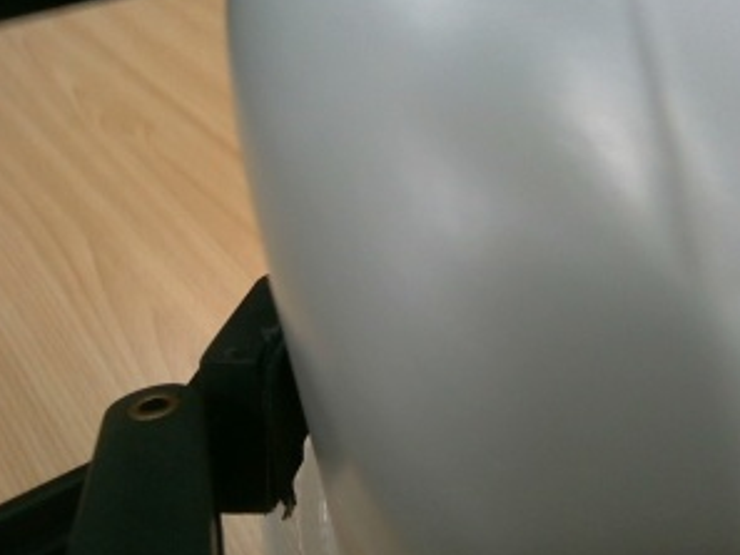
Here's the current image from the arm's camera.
Compute the depth of the spot at (56,170) in camera coordinates. Along the camera's viewing axis, the spot at (56,170) is 31.6 centimetres out.
Measure the spot at (100,95) to the spot at (61,23), straight line. From the spot at (100,95) to the spot at (61,23) it is 10.6 centimetres.
Need depth of the spot at (36,250) from the camera. The depth of the spot at (36,250) is 27.7 centimetres.
Depth reading at the spot at (61,212)? The spot at (61,212) sits 29.4 centimetres from the camera.
Does the spot at (33,479) fall at a range of less than 40 centimetres from the camera? Yes.
